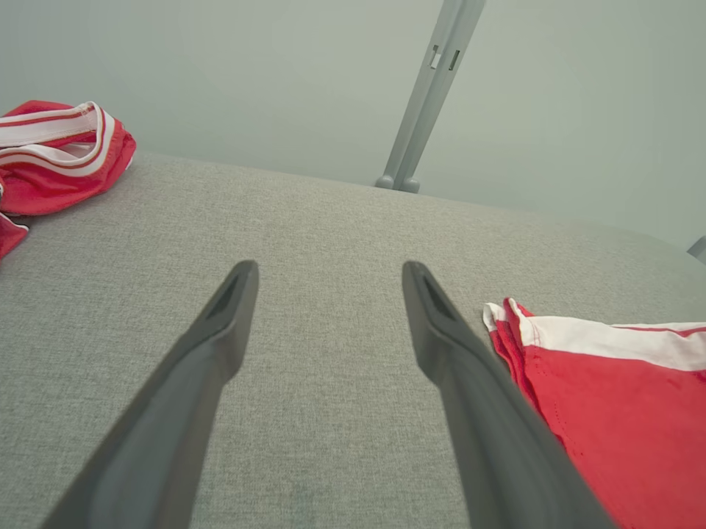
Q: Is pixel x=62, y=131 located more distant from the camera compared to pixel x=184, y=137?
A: no
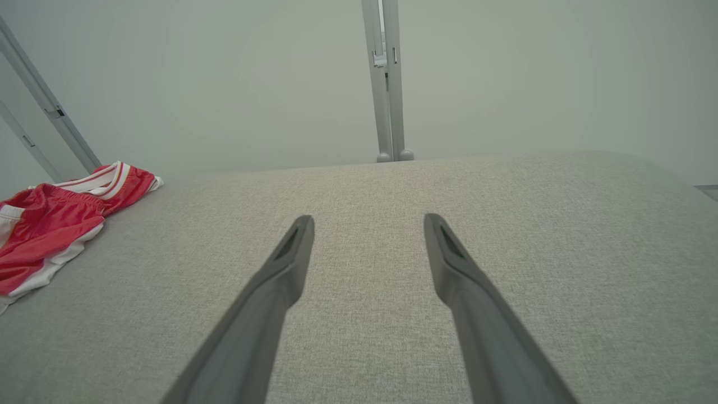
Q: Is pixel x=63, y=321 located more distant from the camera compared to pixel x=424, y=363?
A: yes
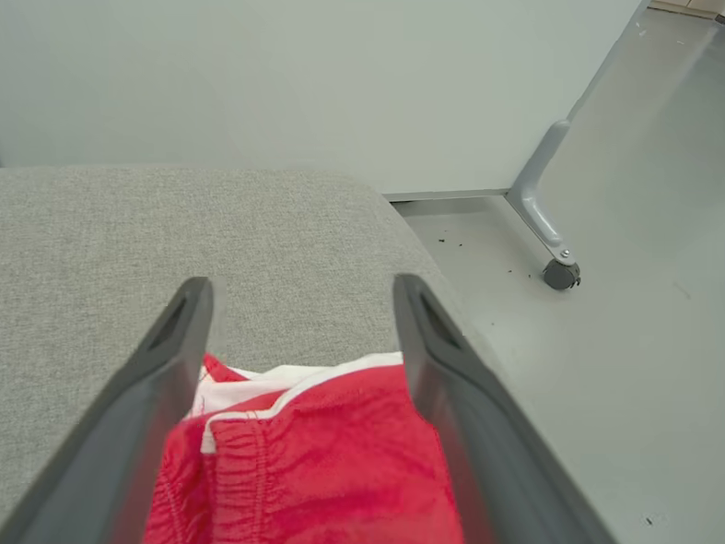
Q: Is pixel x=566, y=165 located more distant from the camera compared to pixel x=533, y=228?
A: yes
